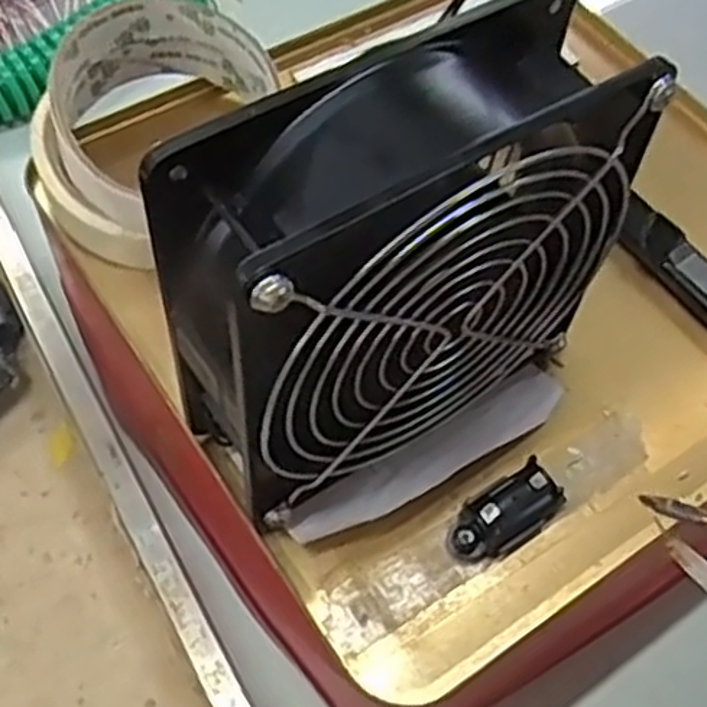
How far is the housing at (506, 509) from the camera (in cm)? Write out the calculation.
Edges: (451, 554), (555, 480)
Real size: about 3.7 cm
Size in pixels = sqrt((555 - 451)^2 + (554 - 480)^2) = 128 px
Focal length: about 950 px
Depth = focal length * real size / size in pixels = 950 * 3.7 / 128 = 27.5 cm
